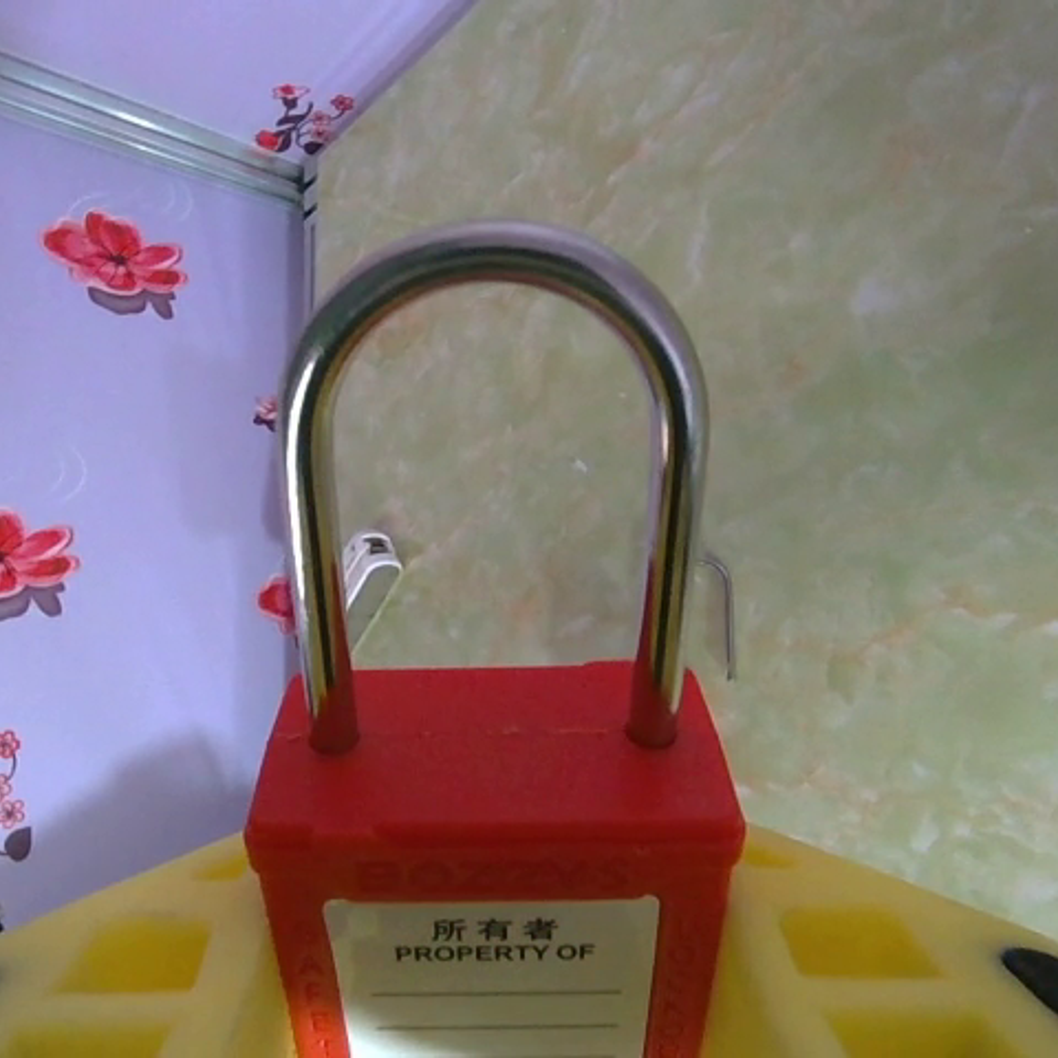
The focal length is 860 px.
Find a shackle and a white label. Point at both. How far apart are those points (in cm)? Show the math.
Shackle: pixel (563, 263), depth ≈ 5.7 cm
White label: pixel (439, 979), depth ≈ 7.3 cm
Difference in the image plane ≈ 5.7 cm
Depth difference = 7.3 − 5.7 = 1.6 cm
Total distance = √(difference in the image plane² + depth difference²) = √(5.7² + 1.6²) = 5.9 cm
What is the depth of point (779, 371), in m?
0.38
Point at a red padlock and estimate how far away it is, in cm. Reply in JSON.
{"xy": [494, 869], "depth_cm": 6.8}
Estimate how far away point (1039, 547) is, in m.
0.30
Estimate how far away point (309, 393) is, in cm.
6.6
